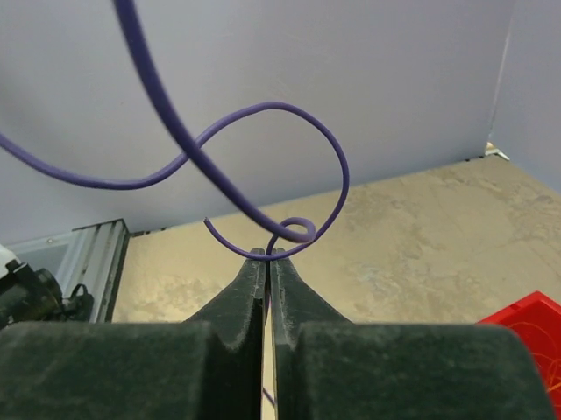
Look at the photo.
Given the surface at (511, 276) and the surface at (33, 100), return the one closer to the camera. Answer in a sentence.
Depth-wise, of the surface at (511, 276) and the surface at (33, 100), the nearer is the surface at (511, 276).
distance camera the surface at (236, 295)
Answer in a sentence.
The surface at (236, 295) is at a depth of 3.7 inches.
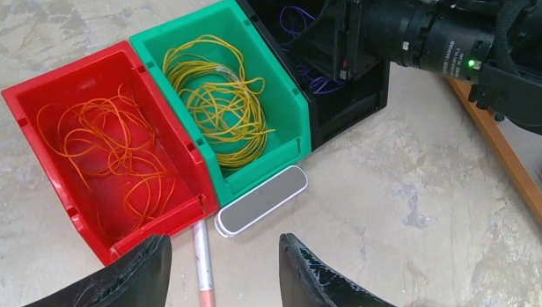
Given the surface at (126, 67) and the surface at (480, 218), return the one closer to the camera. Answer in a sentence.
Depth-wise, of the surface at (126, 67) and the surface at (480, 218), the nearer is the surface at (126, 67).
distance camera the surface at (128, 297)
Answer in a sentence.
The surface at (128, 297) is at a depth of 3.4 inches.
